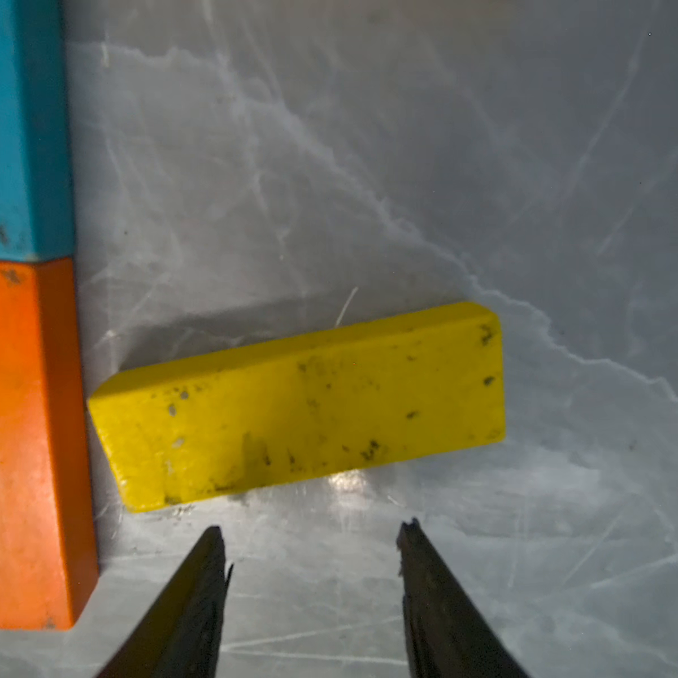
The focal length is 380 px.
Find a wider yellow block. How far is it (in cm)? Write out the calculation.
Pixel: (380, 391)
Endpoints: (104, 447), (501, 367)
Span in the image = √((501 − 104)² + (447 − 367)²) = 405 px
True span ≈ 9.0 cm
Depth = focal length × true span / span in the image = 380 × 9.0 / 405 = 8.4 cm
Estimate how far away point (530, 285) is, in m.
0.10
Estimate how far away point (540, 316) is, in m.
0.10
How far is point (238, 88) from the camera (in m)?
0.08
